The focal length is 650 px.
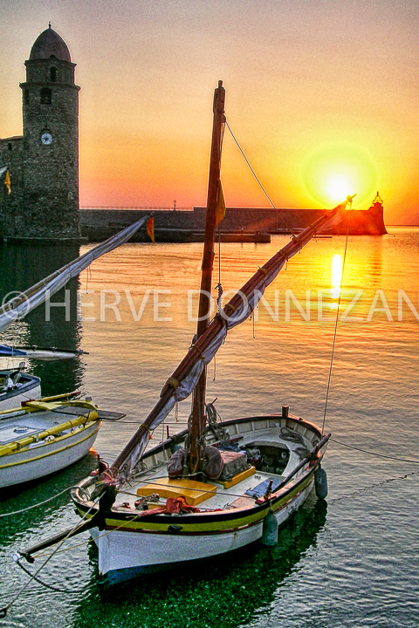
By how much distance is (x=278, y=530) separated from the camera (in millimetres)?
12172

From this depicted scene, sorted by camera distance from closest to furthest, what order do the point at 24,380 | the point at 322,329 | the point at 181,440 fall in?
1. the point at 181,440
2. the point at 24,380
3. the point at 322,329

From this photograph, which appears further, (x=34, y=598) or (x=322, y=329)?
(x=322, y=329)

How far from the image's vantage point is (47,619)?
33.6ft

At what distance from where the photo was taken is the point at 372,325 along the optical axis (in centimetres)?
3995

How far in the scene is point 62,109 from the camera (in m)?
74.9

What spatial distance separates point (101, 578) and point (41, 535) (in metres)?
2.44

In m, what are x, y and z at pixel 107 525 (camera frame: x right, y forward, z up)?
(-1.62, 10.46, -3.37)

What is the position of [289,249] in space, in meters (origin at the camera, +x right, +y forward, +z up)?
(1.76, 14.36, 1.41)

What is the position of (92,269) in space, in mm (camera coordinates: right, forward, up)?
(-13107, 73519, 5058)

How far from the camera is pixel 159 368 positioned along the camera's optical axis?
26.8 meters

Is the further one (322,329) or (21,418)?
(322,329)

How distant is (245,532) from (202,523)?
1176 mm

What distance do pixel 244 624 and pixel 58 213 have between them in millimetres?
71880

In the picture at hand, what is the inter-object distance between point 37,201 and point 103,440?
63.4 m

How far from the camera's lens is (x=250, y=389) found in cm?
2433

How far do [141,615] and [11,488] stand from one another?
533cm

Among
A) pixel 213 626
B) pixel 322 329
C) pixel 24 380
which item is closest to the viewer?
pixel 213 626

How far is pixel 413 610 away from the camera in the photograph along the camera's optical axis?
10.9 metres

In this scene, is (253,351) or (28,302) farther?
(253,351)

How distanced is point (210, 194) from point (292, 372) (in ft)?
51.9

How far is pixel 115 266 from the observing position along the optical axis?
256 feet

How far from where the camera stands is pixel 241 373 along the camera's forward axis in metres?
26.9
